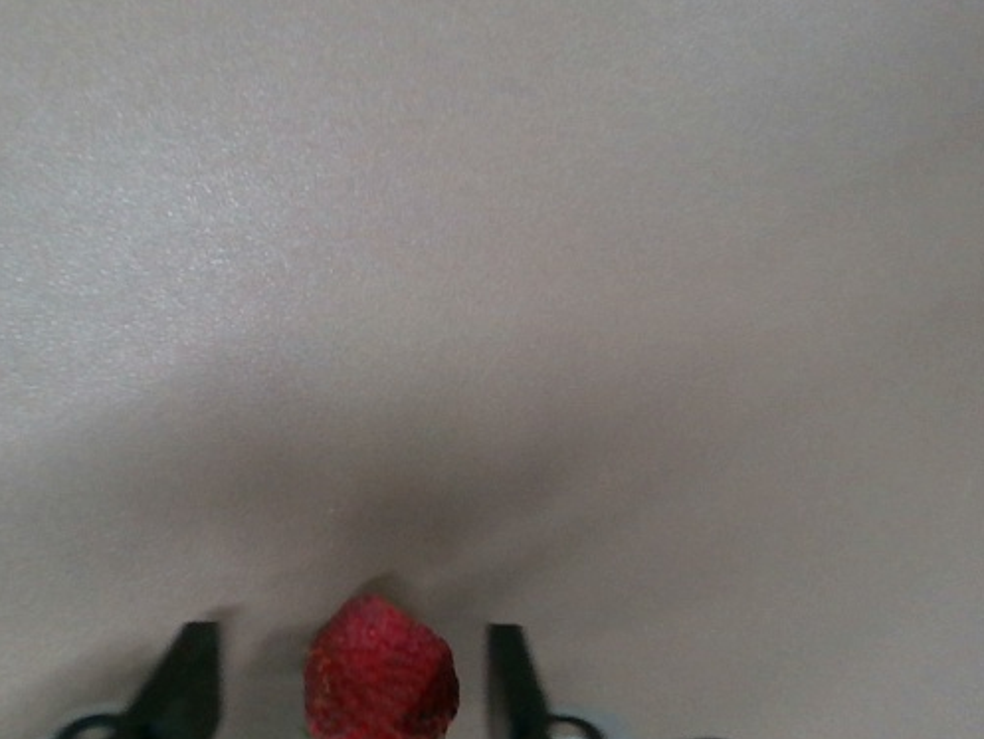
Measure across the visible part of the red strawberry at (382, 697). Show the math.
Real size: about 3.0 cm
Endpoints: (311, 650), (442, 736)
Size in the image = sqrt((442 - 311)^2 + (736 - 650)^2) = 157 px
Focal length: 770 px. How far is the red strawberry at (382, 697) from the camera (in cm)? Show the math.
Depth = focal length * real size / size in the image = 770 * 3.0 / 157 = 14.7 cm
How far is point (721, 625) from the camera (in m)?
0.178
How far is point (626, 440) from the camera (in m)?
0.172
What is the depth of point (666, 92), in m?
0.172
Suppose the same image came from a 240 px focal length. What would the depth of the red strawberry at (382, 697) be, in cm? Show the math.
Depth = focal length * real size / size in the image = 240 * 3.0 / 157 = 4.6 cm
